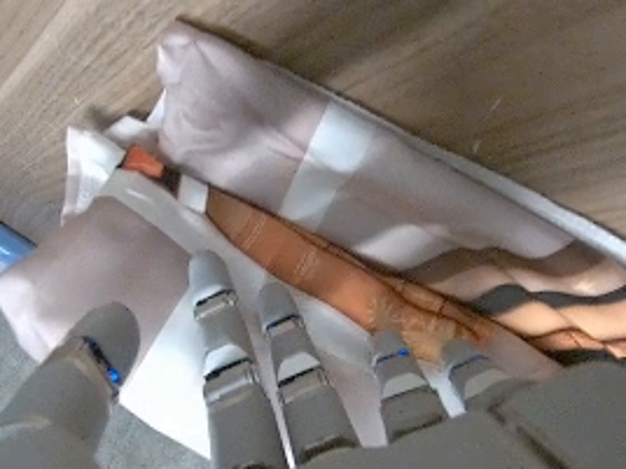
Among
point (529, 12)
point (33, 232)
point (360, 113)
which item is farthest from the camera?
point (33, 232)

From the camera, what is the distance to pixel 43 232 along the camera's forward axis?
43.0 cm

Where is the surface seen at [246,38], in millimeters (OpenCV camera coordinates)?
(-25, -62, 192)

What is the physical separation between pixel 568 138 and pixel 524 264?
0.047 metres

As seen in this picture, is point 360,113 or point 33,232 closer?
point 360,113

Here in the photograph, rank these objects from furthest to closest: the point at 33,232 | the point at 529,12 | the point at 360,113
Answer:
the point at 33,232
the point at 360,113
the point at 529,12

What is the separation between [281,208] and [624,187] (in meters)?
0.115

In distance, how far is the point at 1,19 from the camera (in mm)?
233

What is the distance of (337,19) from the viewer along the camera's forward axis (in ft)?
0.574

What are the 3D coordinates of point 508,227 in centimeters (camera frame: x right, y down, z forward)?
(6.8, -0.1, 19.8)

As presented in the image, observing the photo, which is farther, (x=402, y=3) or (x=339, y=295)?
(x=339, y=295)

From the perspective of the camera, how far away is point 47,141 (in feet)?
0.990

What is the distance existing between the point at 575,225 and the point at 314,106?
10.0 cm

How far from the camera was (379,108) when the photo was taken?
0.195m

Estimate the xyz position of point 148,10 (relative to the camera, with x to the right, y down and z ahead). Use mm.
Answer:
(-62, -75, 198)

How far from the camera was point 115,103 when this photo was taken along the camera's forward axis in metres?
0.250

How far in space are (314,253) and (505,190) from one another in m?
0.071

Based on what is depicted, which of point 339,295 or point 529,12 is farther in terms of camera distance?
point 339,295

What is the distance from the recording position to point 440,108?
0.613 ft

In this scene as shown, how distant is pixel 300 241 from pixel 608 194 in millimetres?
104

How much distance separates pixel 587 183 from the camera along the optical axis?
0.622ft

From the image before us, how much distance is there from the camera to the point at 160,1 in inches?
7.61

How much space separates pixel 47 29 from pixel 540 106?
7.72 inches
